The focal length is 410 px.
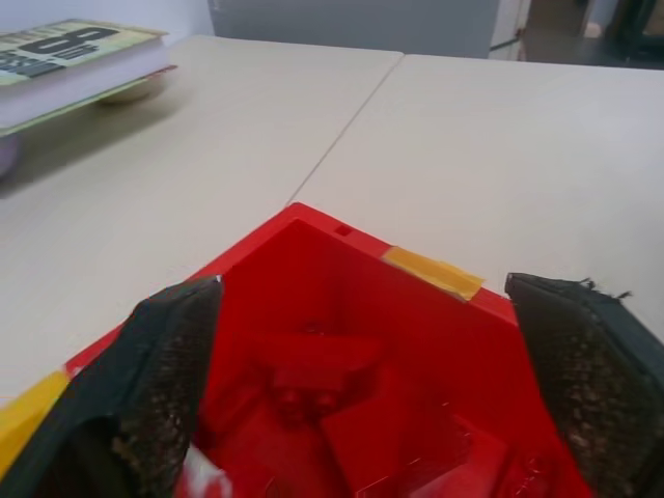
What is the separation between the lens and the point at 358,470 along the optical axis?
0.160 meters

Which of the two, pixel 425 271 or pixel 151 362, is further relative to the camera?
pixel 425 271

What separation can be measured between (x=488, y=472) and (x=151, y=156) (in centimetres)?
37.7

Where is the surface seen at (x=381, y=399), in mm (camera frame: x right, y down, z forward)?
(23, 68, 185)

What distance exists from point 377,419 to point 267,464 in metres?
0.050

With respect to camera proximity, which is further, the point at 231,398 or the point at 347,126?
the point at 347,126

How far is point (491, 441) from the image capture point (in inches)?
6.84

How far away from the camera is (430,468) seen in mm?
162

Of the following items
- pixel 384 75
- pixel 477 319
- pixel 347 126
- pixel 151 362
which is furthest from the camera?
pixel 384 75

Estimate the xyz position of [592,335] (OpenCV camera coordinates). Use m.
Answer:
(0.044, 0.014, 0.068)

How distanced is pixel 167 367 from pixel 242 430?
0.132 m

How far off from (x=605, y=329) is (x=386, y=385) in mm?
136

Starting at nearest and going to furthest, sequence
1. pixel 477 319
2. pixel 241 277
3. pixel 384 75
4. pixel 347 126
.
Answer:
1. pixel 477 319
2. pixel 241 277
3. pixel 347 126
4. pixel 384 75

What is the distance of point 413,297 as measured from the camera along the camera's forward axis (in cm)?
16.5

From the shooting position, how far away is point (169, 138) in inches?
16.61

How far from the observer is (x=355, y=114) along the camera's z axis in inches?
17.68

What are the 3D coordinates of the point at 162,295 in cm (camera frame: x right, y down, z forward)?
(-3.4, 0.9, 8.2)

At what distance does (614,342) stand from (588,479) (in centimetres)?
2.5

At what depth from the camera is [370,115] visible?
1.464ft

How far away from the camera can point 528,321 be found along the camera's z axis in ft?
0.295

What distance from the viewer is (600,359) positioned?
6.6 cm

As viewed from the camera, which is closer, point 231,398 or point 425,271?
point 425,271

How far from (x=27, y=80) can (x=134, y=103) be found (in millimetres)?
169
